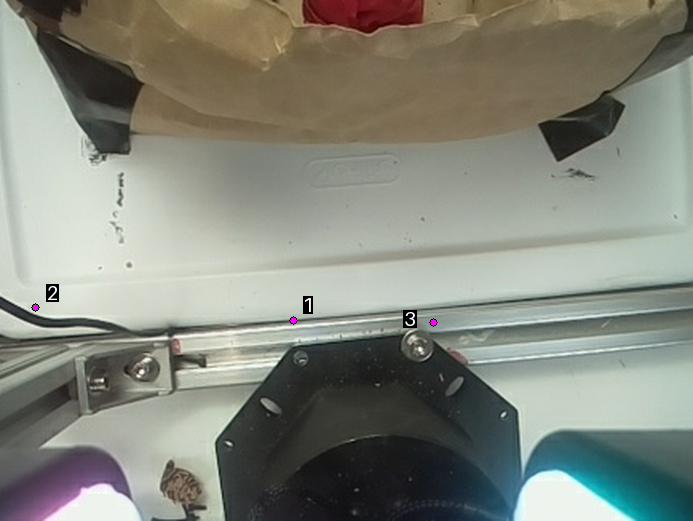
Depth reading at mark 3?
Approx. 28.5 cm

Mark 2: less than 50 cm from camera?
Yes

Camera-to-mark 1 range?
Approx. 28.7 cm

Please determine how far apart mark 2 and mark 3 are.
Approx. 22.4 cm

